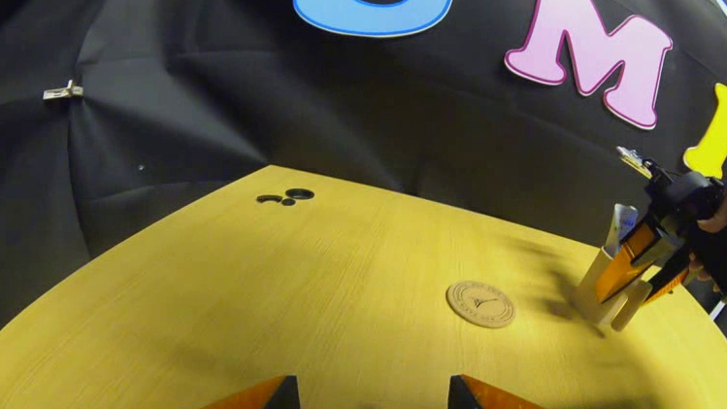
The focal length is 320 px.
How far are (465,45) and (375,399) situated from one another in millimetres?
572

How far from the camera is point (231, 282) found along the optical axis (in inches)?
11.58

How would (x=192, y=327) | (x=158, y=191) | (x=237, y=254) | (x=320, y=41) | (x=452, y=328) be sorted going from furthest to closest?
(x=158, y=191) → (x=320, y=41) → (x=237, y=254) → (x=452, y=328) → (x=192, y=327)

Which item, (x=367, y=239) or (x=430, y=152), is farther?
(x=430, y=152)

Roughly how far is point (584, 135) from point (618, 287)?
0.357m

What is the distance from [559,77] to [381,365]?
582 mm

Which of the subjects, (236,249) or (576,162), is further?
(576,162)

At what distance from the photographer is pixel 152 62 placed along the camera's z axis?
467 millimetres

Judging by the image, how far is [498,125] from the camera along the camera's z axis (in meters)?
0.521

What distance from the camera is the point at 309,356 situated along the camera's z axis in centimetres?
22.2

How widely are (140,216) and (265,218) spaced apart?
0.335 metres

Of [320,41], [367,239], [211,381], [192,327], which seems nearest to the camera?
[211,381]

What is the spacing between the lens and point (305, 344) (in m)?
0.235

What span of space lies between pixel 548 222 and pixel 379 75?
1.596ft

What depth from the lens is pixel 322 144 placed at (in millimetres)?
611

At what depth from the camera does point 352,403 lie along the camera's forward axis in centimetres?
18.3

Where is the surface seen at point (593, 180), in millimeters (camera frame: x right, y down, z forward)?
(469, -76, 514)

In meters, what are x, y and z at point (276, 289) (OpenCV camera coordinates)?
(-0.091, 0.096, 0.298)

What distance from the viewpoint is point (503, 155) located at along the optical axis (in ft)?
1.805

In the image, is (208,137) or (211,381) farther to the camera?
(208,137)

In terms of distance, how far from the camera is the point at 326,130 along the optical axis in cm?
59.4

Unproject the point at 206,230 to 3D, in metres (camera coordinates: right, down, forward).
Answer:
(-0.212, 0.034, 0.379)

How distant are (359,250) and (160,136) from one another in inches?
19.40
